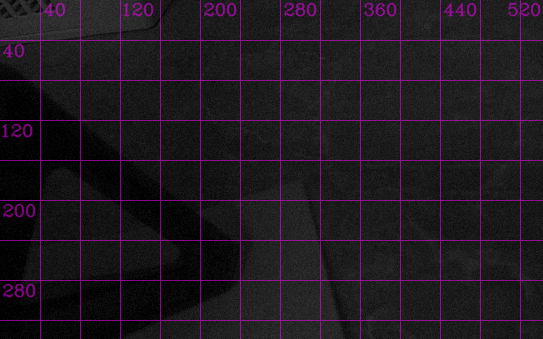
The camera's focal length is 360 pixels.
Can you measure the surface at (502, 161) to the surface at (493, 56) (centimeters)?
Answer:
4.7 cm
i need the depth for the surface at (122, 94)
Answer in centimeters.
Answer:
20.5 cm
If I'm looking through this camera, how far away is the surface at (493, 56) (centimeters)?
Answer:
15.2 cm
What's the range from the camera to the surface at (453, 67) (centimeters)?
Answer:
15.4 cm
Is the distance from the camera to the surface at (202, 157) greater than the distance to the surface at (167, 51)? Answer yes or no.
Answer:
No
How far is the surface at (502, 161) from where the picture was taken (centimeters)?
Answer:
12.5 cm
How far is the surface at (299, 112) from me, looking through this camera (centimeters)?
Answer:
16.0 cm
